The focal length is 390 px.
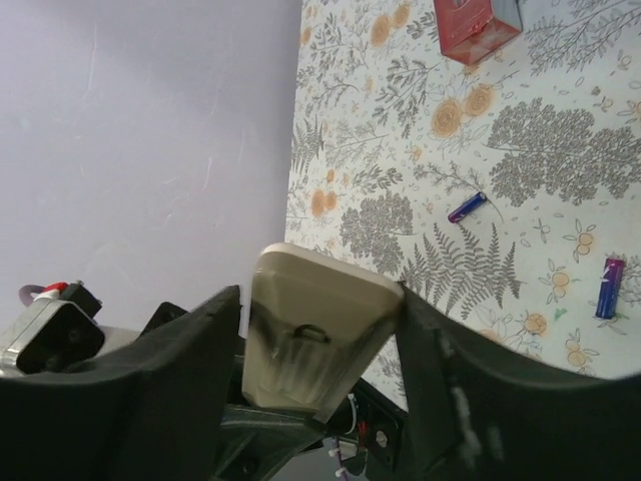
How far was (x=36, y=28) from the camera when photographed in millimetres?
557

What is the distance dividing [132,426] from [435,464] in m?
0.075

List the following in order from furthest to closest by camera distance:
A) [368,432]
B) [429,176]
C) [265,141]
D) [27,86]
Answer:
1. [265,141]
2. [27,86]
3. [368,432]
4. [429,176]

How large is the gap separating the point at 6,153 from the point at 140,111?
19.6 cm

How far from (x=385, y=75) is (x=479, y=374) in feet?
1.609

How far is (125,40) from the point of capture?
612 mm

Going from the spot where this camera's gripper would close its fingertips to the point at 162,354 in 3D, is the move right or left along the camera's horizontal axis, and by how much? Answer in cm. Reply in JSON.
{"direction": "left", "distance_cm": 3.2}

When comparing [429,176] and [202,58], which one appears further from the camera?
[202,58]

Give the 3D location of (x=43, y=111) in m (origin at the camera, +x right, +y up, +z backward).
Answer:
(-0.409, 0.196, -0.574)

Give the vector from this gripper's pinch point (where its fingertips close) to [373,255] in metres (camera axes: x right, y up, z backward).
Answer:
(0.070, 0.006, -0.370)

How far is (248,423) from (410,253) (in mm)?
313

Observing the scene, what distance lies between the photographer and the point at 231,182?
0.728m

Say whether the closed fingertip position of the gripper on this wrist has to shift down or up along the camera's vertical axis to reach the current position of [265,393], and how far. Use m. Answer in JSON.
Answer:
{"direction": "down", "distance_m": 0.047}

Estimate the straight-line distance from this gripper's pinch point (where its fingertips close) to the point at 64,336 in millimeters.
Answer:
161

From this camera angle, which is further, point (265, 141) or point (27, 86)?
point (265, 141)

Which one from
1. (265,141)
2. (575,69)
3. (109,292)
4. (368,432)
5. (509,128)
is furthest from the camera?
(265,141)

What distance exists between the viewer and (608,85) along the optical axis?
0.279 m

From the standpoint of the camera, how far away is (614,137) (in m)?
0.276

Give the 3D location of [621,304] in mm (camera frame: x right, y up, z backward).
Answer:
(210, -41, -272)

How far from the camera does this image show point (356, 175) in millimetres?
552

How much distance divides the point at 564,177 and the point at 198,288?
0.607m

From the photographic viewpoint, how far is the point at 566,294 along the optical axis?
0.305m

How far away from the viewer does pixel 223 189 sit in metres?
0.723

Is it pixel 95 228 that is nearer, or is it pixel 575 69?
pixel 575 69

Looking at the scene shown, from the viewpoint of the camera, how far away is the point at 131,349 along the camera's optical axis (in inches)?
3.45

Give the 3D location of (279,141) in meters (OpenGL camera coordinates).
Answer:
(-0.079, 0.199, -0.762)

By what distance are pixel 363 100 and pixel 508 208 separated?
0.901 feet
